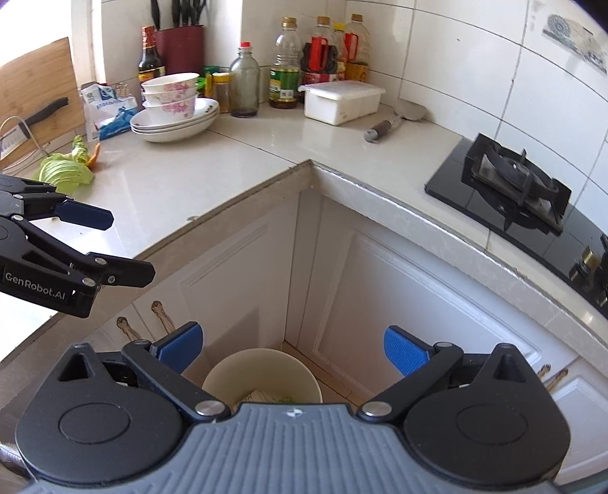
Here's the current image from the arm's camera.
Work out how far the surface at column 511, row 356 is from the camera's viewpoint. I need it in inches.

That's 3 inches.

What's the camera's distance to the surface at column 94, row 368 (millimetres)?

It's about 60 millimetres away.

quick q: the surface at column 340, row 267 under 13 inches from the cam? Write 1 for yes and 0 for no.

0

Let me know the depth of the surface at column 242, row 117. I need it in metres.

Roughly 0.56 metres.

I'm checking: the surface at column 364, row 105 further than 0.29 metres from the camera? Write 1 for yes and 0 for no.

1

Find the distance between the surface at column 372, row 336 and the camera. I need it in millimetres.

Maybe 652 millimetres.

